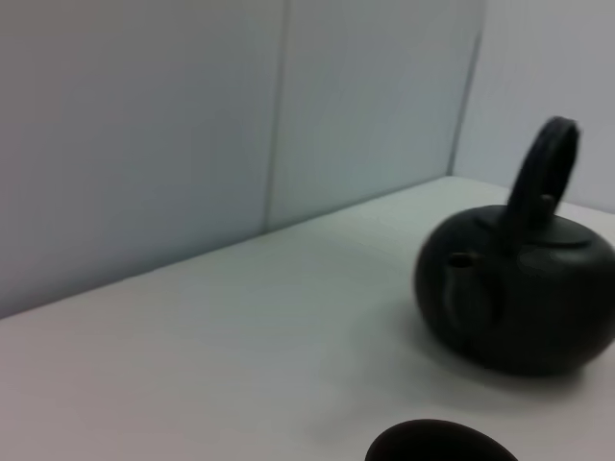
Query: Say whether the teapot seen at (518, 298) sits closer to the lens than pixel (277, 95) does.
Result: yep
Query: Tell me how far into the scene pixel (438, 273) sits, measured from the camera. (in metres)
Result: around 0.363 metres
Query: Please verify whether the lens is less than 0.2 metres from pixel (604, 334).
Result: nope
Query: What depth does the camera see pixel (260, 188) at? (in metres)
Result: around 0.526 metres
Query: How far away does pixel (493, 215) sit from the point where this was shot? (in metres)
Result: around 0.372 metres
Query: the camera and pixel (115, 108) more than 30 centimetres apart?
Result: yep
